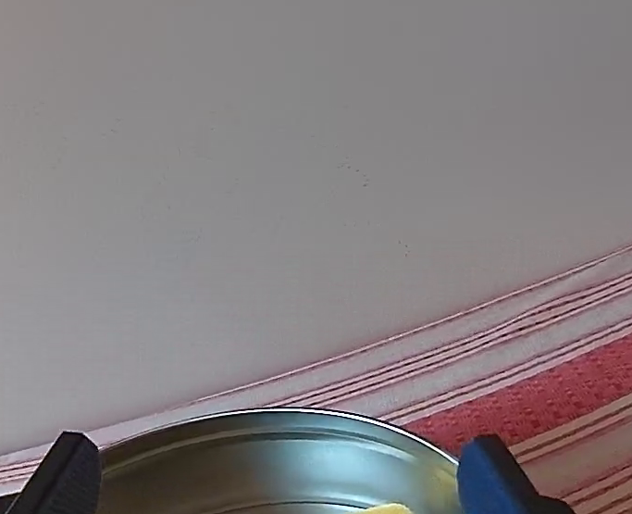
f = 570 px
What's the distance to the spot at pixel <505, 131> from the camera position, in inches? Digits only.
15.6
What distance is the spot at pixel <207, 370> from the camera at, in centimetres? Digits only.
43.0
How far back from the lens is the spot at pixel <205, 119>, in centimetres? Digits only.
37.2
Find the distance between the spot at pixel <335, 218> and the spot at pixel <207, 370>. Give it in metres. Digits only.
0.154
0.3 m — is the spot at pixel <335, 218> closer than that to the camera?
No.
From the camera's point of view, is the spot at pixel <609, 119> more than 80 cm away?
No.
